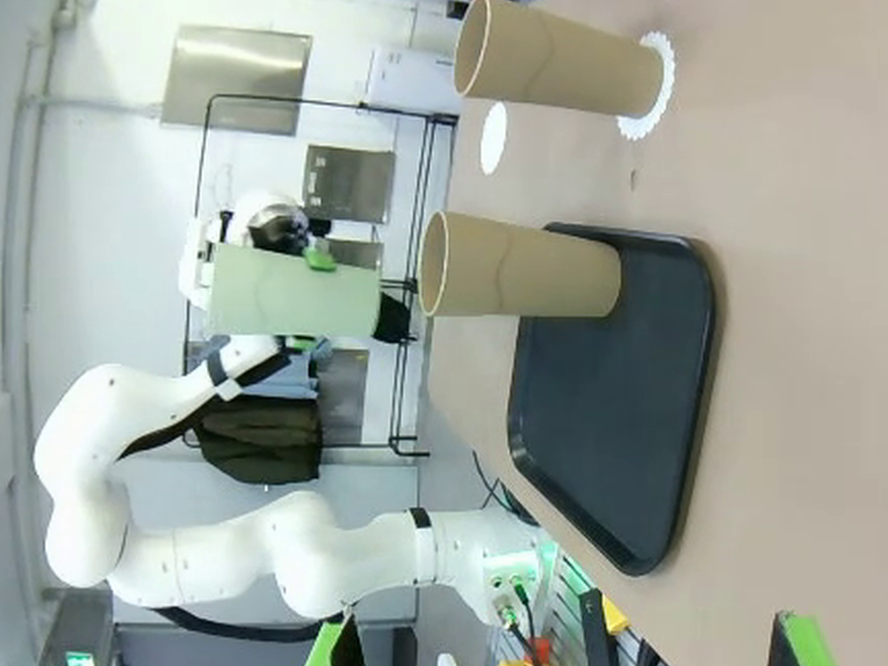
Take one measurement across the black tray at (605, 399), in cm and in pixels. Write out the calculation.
Actual size ≈ 26.3 cm
Edge pixels: (584, 533), (633, 233)
Apparent size = √((633 − 584)² + (533 − 233)²) = 304 px
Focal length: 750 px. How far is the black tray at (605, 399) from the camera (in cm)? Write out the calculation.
Depth = focal length × actual size ÷ apparent size = 750 × 26.3 ÷ 304 = 64.9 cm
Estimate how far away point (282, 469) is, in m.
4.061
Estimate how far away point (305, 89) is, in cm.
377.8
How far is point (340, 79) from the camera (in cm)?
383.4
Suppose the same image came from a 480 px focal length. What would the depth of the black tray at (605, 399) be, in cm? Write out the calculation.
Depth = focal length × actual size ÷ apparent size = 480 × 26.3 ÷ 304 = 41.5 cm
